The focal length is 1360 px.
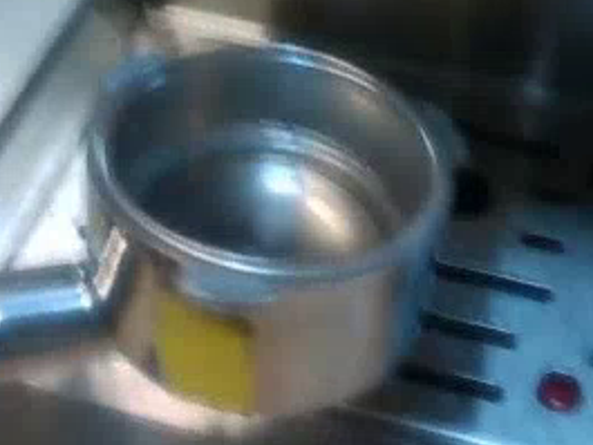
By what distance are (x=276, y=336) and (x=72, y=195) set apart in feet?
0.48

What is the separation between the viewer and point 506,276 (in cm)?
33.7

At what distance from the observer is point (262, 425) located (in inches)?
12.59

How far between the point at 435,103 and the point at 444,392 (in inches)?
3.64

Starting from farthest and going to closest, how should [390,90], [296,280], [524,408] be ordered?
[524,408] → [390,90] → [296,280]

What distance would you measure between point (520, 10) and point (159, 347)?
170mm

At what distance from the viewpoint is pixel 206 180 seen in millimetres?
263

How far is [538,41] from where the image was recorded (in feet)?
1.20

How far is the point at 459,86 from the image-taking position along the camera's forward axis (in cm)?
38.0

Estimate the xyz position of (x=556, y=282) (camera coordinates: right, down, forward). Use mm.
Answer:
(63, 15, 335)

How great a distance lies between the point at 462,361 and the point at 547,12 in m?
0.10

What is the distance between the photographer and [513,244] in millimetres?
343

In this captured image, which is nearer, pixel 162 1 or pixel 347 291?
pixel 347 291

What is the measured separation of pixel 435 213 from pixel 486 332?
103 millimetres

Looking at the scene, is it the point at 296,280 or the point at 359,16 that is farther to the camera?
the point at 359,16

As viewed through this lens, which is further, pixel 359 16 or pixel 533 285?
pixel 359 16

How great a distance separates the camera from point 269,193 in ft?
0.86

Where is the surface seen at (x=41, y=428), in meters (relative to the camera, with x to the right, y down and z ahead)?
(-0.062, 0.050, 0.338)

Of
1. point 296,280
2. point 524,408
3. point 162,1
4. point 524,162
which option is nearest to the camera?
point 296,280

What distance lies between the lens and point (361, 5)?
1.242 ft

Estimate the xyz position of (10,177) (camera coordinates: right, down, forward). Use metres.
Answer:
(-0.077, -0.012, 0.367)

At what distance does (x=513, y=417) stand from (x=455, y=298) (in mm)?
34

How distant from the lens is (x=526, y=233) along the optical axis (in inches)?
13.60
